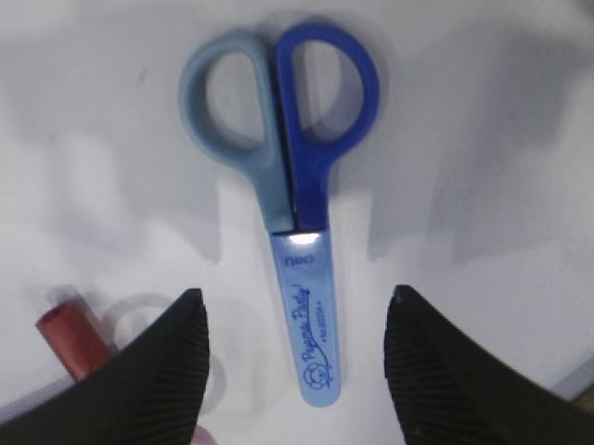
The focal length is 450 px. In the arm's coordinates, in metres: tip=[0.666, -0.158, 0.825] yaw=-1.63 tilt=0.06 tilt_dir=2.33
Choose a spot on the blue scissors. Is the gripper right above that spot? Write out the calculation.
Blue scissors: at (292, 195)
Spot straight below the gripper: (296, 263)
Offset right in the picture: about 0.000 m
Offset up in the picture: about 0.021 m
Picture right, in the arm's axes = (cos(yaw), sin(yaw)) = (cos(-1.63), sin(-1.63)) = (-0.059, -0.998)
Picture up, in the arm's axes = (-sin(yaw), cos(yaw)) = (0.998, -0.059)
Move = offset right * picture right + offset up * picture up = 0.000 * (-0.059, -0.998) + 0.021 * (0.998, -0.059) = (0.021, -0.001) m
New position = tip + move = (0.666, -0.158) + (0.021, -0.001) = (0.687, -0.159) m
Length of the move = sqrt(0.021^2 + (-0.001)^2) = 0.021 m
Lined up (within 0.02 m)? 0.021 >= 0.02, so no
